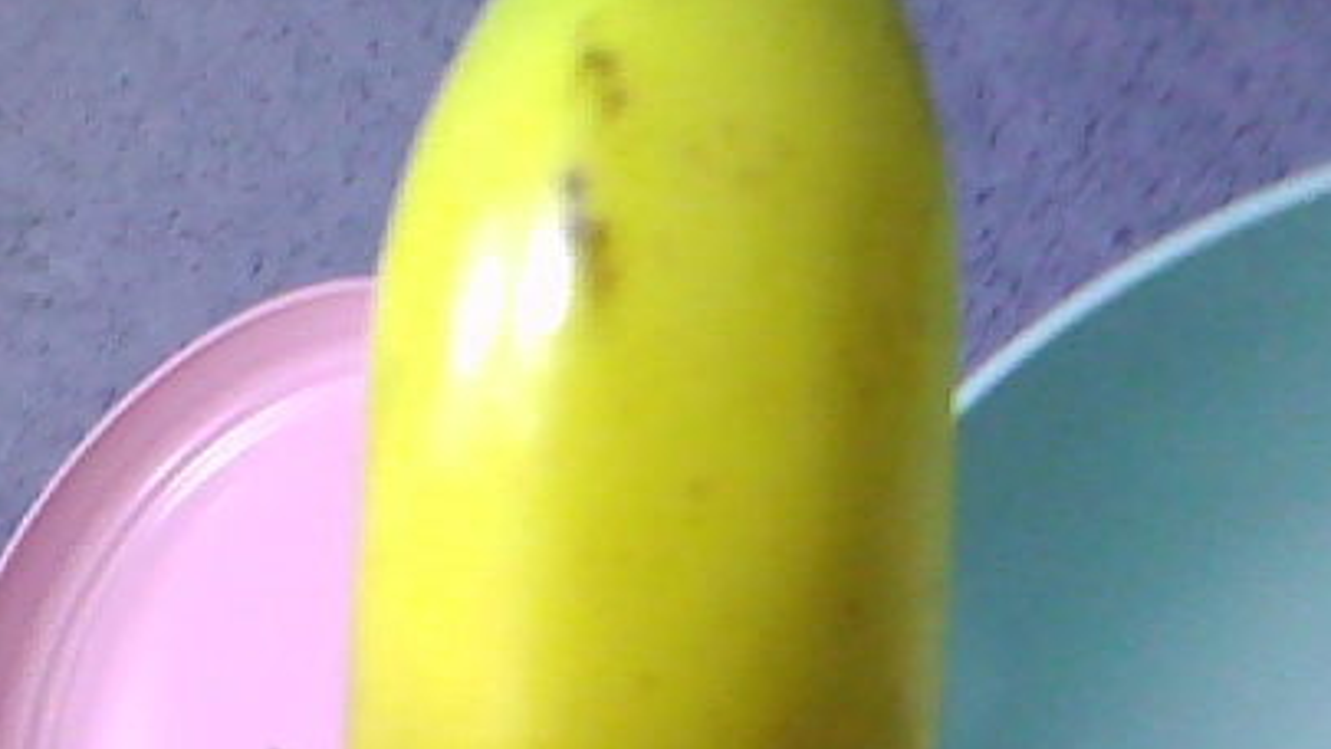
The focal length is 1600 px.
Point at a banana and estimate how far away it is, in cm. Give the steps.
Location: (655, 527)
Edges: (366, 526), (946, 576)
Size in pixels = sqrt((946 - 366)^2 + (576 - 526)^2) = 582 px
Physical size: about 3.2 cm
Depth = focal length * physical size / size in pixels = 1600 * 3.2 / 582 = 8.8 cm
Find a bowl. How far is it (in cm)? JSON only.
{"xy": [1312, 658], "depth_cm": 24.9}
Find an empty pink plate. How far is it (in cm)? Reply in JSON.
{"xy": [129, 691], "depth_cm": 44.0}
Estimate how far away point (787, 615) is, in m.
0.082
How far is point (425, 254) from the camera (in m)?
0.089
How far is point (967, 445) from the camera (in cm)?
23.1
